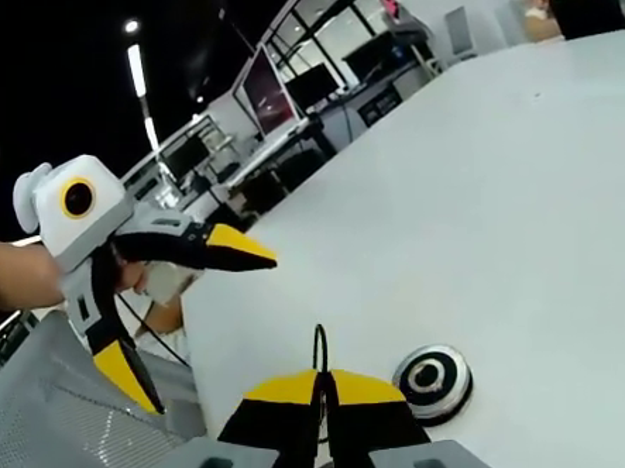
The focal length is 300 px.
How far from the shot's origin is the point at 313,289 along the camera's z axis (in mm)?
305

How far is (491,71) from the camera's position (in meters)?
0.57

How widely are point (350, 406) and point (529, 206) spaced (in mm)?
219

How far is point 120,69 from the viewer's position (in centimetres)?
229.3

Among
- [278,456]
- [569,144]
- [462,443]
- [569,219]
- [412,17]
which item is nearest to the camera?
[278,456]

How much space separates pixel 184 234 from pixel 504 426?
0.23 meters

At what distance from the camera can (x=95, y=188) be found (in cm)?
17.2

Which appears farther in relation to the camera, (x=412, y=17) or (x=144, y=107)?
(x=144, y=107)

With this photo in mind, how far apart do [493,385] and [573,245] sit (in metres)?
0.11

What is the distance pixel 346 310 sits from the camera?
0.807 ft

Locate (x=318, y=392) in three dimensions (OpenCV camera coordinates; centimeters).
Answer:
(0.1, 5.1, 8.5)

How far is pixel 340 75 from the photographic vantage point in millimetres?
3591

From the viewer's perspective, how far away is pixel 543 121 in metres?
0.27

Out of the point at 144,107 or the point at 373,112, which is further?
the point at 144,107

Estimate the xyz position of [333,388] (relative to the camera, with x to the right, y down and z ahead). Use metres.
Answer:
(0.007, 0.052, 0.091)

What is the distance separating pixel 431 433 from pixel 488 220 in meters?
0.18

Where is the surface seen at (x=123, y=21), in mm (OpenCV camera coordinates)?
(-1668, -1798, 1681)

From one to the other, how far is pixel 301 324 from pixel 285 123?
629mm

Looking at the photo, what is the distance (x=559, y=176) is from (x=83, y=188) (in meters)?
0.38

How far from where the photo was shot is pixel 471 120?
407 mm

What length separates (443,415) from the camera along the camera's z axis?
116 mm

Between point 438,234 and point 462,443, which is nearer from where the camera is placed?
point 462,443

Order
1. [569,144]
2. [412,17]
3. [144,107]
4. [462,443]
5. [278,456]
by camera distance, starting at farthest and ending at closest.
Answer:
[144,107] → [412,17] → [569,144] → [462,443] → [278,456]
